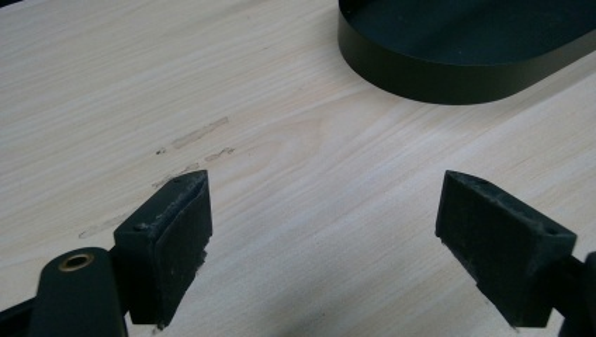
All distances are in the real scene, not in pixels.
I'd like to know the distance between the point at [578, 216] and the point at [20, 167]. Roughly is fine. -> 34 centimetres
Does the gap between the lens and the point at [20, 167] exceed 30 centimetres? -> no
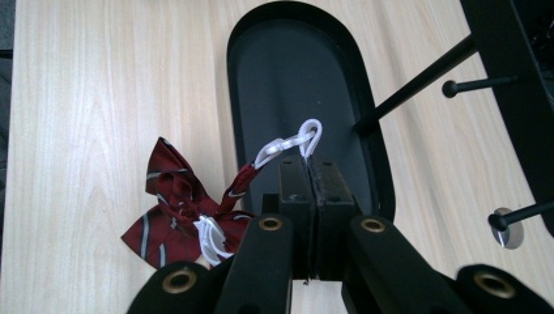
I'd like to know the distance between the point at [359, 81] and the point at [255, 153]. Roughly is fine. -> 15 centimetres
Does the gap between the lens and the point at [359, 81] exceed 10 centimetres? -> yes
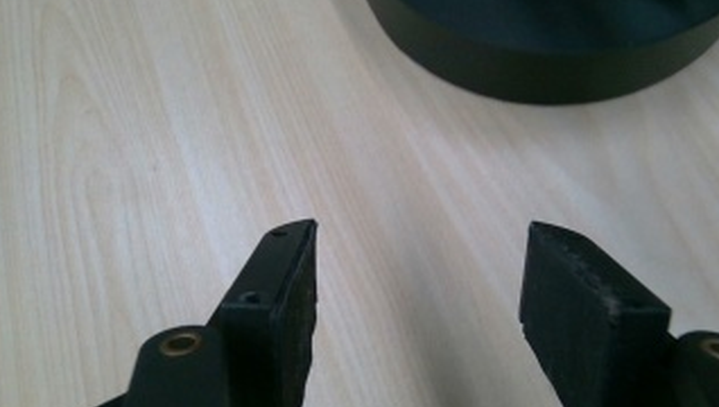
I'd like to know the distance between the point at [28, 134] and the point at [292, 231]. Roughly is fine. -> 17 centimetres
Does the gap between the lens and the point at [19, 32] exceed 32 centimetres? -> no
